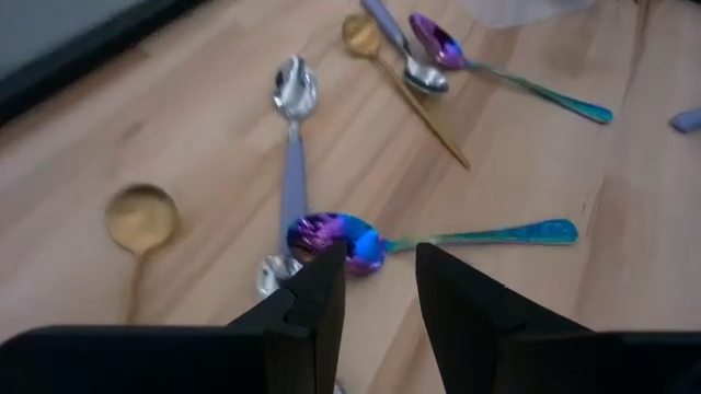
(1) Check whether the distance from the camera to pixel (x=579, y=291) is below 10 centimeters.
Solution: no
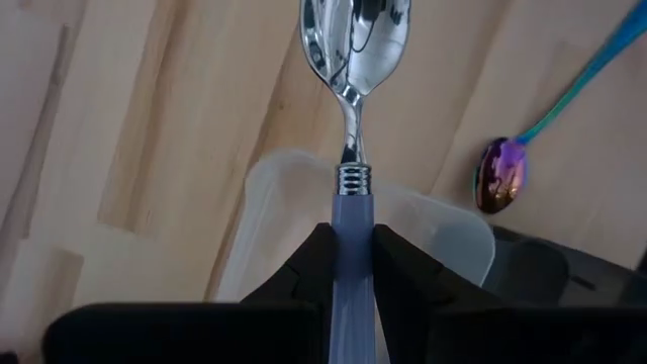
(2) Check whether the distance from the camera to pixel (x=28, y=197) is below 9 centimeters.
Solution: no
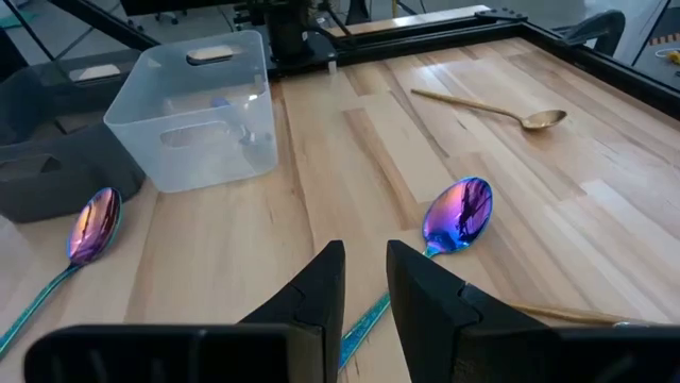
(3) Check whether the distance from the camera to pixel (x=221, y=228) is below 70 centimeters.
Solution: yes
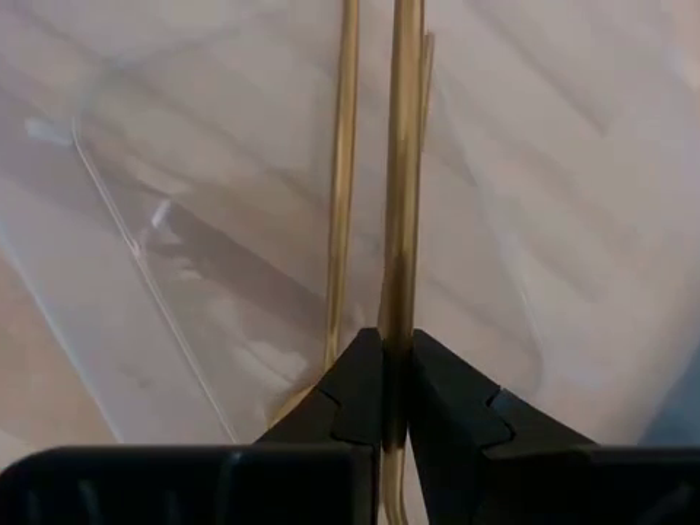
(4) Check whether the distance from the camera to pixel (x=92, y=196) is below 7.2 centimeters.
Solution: no
